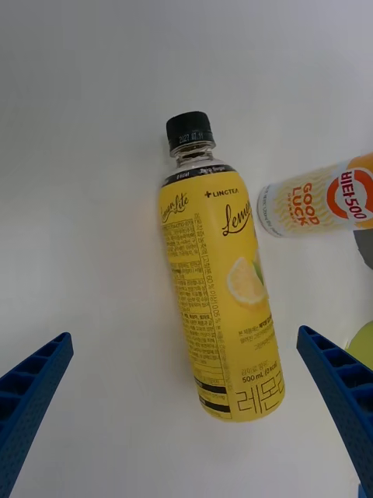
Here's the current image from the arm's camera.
What's the z-distance of the bottle from the camera, in mm?
=> 190 mm
Compute the real length of the bottle. Use mm.
=> 204 mm
Width of the bottle please. Use mm.
=> 61 mm
